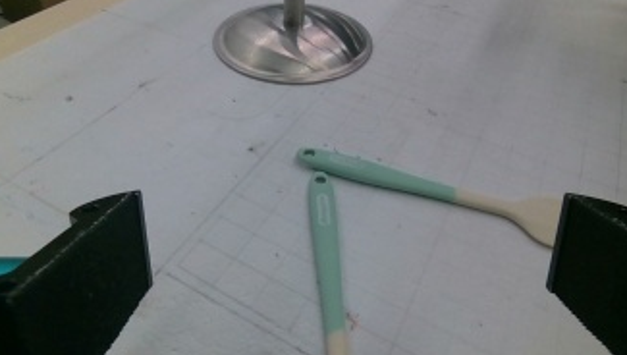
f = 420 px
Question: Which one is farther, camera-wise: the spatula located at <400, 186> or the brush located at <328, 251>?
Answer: spatula

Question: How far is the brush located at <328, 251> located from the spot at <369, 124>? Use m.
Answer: 0.124

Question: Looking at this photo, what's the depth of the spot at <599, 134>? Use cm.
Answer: 32.6

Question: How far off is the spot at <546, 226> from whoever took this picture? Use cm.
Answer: 25.8

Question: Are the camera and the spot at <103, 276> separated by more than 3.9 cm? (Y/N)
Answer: Y

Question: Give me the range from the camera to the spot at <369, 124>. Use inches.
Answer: 12.6

